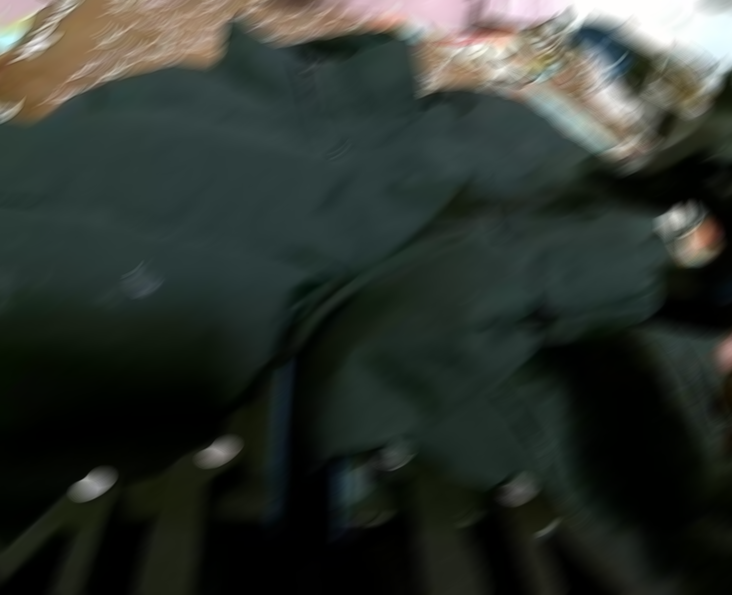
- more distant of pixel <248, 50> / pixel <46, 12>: pixel <46, 12>
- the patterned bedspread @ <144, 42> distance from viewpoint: 49.2 centimeters
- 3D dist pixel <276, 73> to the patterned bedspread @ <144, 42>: 39.4 centimeters
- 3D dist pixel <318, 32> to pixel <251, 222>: 69.3 centimeters
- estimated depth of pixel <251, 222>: 17.5 centimeters
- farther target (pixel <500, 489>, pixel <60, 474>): pixel <60, 474>
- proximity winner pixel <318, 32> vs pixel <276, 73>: pixel <276, 73>
